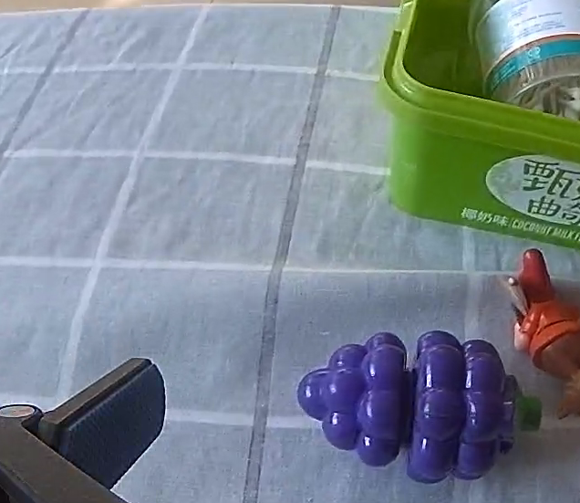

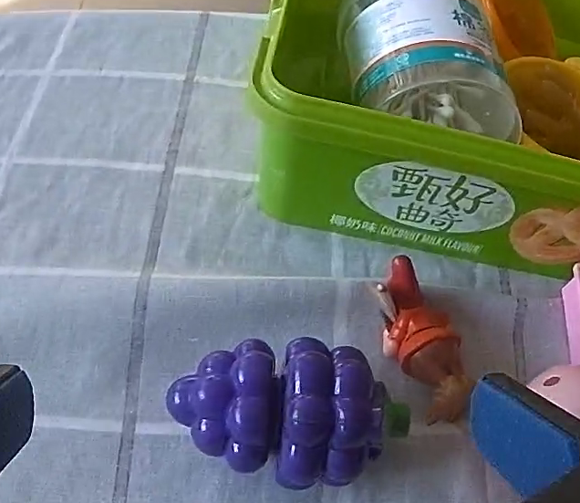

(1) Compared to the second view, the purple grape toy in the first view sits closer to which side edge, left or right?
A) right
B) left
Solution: A)
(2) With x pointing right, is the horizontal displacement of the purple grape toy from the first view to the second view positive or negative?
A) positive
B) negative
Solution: B)
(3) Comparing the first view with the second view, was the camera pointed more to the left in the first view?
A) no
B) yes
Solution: B)
